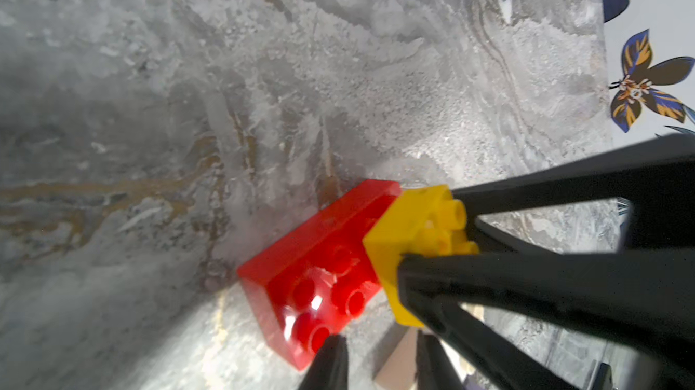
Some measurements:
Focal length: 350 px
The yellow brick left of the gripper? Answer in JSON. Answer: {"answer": false}
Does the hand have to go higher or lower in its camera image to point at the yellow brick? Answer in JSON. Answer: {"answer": "up"}
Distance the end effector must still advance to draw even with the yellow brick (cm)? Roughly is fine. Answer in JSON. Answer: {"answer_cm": 3}
